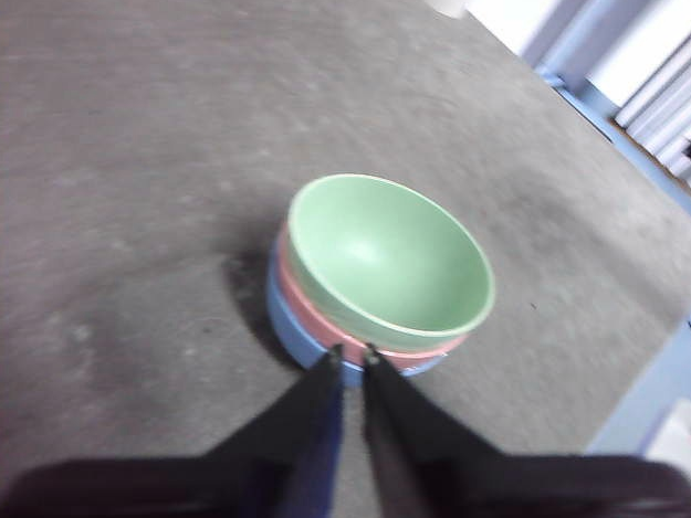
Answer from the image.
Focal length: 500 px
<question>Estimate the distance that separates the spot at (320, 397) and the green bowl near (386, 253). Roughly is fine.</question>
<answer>0.33 meters</answer>
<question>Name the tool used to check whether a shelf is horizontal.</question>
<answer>A spirit level</answer>
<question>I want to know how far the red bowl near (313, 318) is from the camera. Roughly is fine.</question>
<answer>0.31 meters</answer>
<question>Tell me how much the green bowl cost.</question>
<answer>Can't tell from the photo</answer>
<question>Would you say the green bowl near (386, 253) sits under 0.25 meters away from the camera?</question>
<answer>no</answer>
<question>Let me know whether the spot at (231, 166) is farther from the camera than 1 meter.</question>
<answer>no</answer>
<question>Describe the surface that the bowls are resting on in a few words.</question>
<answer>A mottled grey-brown surface</answer>
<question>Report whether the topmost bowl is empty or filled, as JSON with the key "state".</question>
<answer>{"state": "empty"}</answer>
